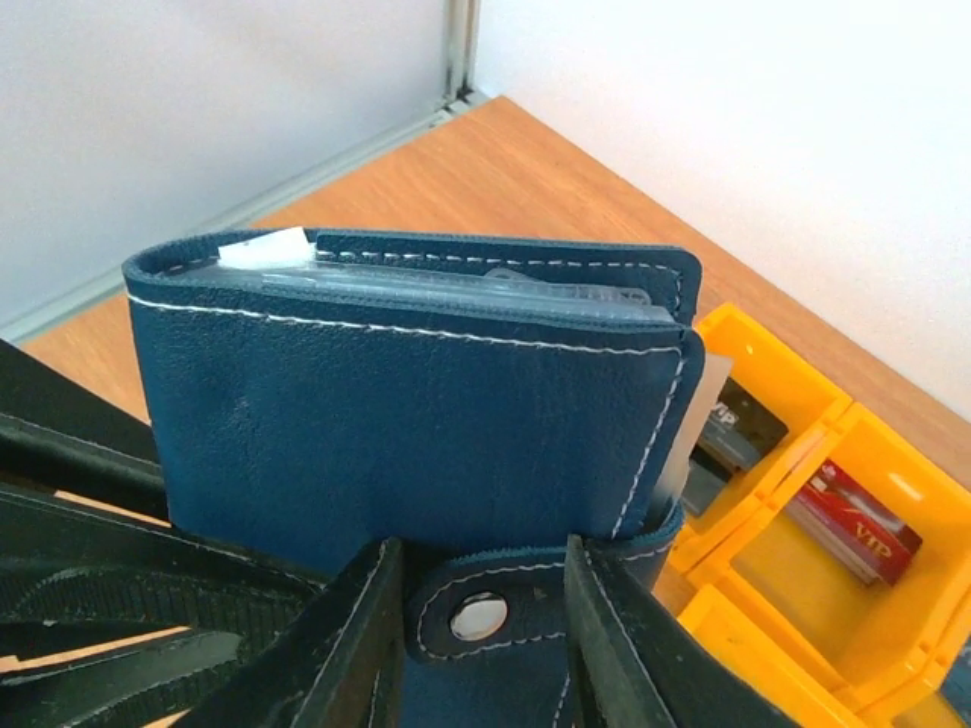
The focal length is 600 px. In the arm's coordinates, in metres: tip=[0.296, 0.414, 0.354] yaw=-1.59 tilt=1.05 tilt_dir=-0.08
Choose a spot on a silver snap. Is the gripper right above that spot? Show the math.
Silver snap: pixel (480, 615)
Spot straight below the gripper: (485, 570)
Error right in the image ~ -0.001 m
Error up in the image ~ -0.007 m
Image right, in the arm's axes = (cos(yaw), sin(yaw)) = (cos(-1.59), sin(-1.59)) = (-0.019, -1.000)
Image up, in the arm's axes = (-sin(yaw), cos(yaw)) = (1.000, -0.019)
Move = error right * image right + error up * image up = -0.001 * (-0.019, -1.000) + (-0.007) * (1.000, -0.019) = (-0.007, 0.001) m
Goal = tip + move = (0.296, 0.414) + (-0.007, 0.001) = (0.289, 0.415) m
Distance to move = sqrt((-0.007)**2 + 0.001**2) = 0.007 m
Lined up (within 0.02 m)? 0.007 < 0.02, so yes
